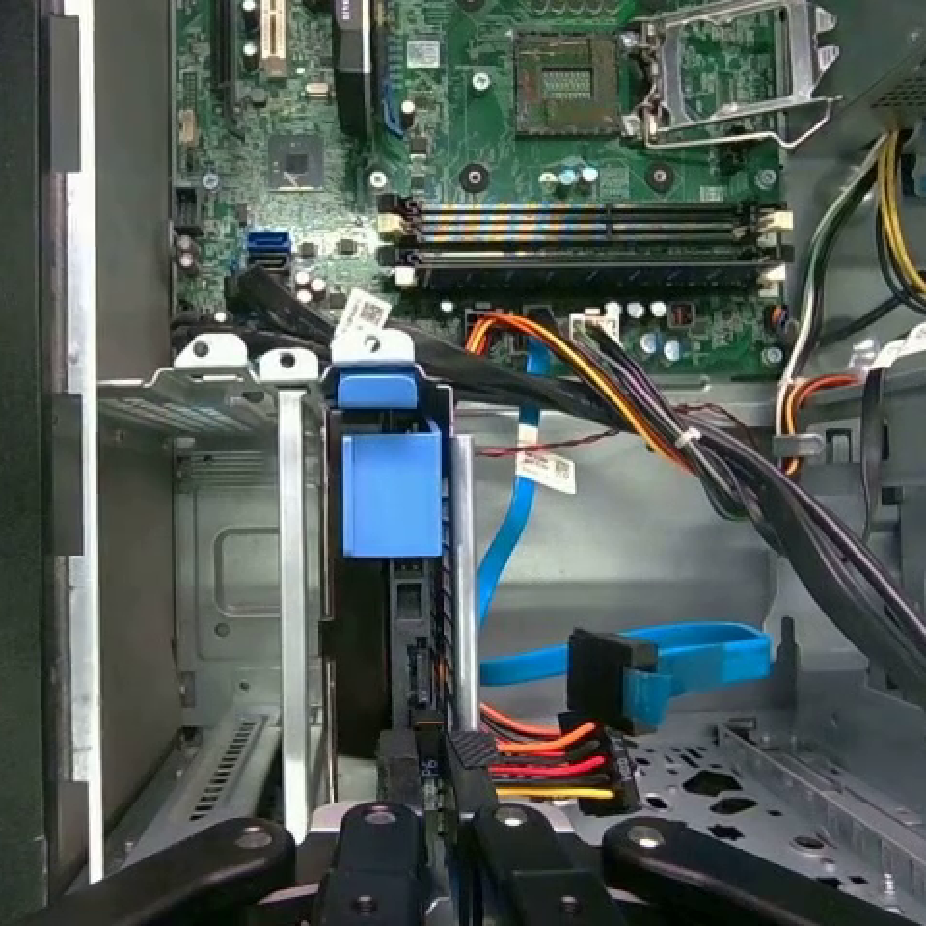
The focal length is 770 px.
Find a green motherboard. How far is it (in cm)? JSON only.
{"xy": [492, 107], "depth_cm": 30.8}
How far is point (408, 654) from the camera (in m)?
0.167
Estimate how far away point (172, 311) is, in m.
0.293
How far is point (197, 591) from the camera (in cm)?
31.1
